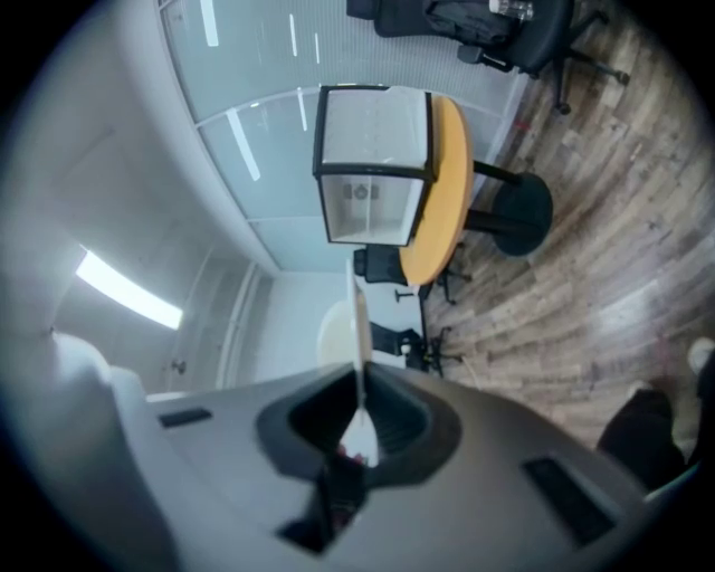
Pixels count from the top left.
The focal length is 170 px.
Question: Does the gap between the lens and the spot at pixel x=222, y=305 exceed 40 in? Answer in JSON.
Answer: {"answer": true}

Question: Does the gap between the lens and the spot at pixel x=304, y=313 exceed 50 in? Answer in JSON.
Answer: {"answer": true}

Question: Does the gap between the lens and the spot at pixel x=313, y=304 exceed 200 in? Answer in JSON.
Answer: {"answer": false}

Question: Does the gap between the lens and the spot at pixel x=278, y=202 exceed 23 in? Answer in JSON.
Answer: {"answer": true}

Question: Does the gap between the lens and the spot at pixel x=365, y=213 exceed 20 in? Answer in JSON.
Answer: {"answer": true}

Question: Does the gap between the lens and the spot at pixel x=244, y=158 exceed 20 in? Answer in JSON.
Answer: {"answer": true}

